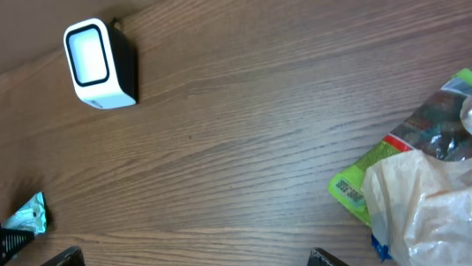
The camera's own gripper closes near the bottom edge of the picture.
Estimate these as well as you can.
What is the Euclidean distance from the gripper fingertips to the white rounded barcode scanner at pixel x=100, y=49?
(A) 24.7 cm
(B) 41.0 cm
B
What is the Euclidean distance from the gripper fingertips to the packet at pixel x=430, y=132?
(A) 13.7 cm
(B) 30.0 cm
B
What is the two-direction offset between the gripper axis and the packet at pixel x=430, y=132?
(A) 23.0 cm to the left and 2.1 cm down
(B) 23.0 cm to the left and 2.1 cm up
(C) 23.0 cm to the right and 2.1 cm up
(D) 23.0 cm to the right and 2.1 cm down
D
